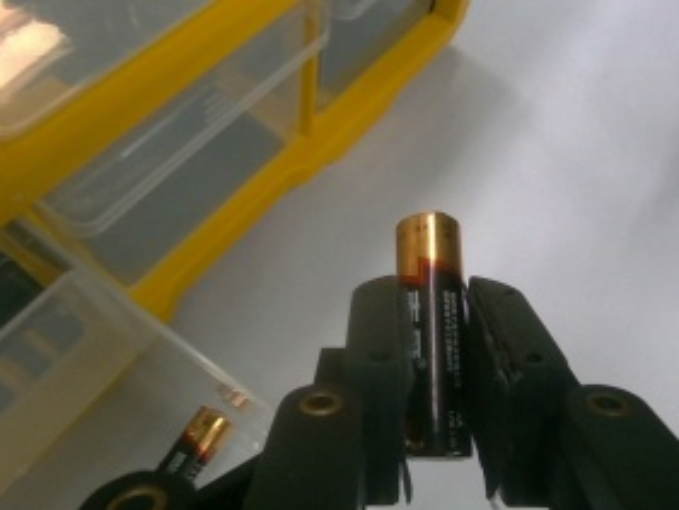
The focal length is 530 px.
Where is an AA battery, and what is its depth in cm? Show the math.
Pixel: (428, 274)
Endpoints: (426, 213), (440, 454)
Span in pixels = sqrt((440 - 426)**2 + (454 - 213)**2) = 241 px
Physical span ~ 4.2 cm
Distance from the camera = focal length * physical span / span in pixels = 530 * 4.2 / 241 = 9.2 cm
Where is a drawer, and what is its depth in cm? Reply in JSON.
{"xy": [59, 409], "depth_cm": 19.1}
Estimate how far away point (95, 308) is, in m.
0.159
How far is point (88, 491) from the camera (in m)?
0.205
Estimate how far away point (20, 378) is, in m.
0.159
